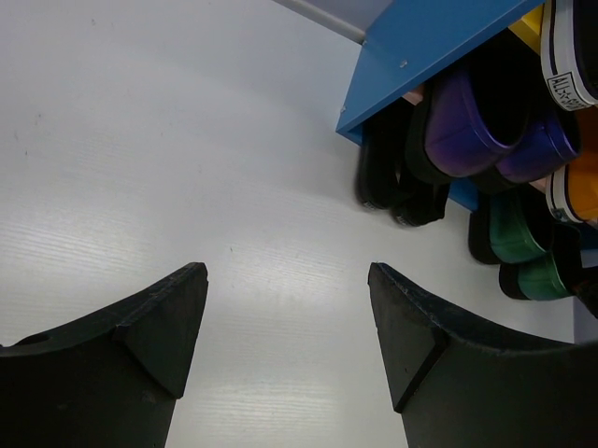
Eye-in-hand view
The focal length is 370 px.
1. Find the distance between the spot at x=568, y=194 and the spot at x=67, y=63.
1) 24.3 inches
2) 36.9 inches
1
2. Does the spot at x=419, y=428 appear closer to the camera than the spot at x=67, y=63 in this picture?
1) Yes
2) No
1
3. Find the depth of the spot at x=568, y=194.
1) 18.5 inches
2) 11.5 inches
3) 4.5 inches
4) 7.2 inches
1
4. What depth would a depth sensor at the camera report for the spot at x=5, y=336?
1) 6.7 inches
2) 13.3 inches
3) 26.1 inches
2
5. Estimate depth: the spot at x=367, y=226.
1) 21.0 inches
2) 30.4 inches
1
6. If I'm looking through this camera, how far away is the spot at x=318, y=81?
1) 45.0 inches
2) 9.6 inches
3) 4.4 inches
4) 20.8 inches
4
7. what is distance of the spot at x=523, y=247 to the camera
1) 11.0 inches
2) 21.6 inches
2
